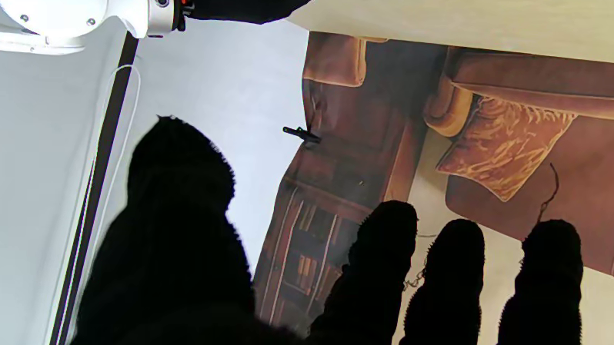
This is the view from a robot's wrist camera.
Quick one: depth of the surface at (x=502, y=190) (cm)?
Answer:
Somewhere near 84 cm.
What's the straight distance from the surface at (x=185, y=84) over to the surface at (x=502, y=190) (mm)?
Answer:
I get 760 mm.
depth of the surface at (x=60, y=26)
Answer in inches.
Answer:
It's roughly 16 in from the lens.
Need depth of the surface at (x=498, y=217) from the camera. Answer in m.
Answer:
Depth: 0.84 m.
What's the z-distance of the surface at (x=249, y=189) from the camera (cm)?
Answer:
111 cm.
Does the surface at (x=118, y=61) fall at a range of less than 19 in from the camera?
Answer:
no
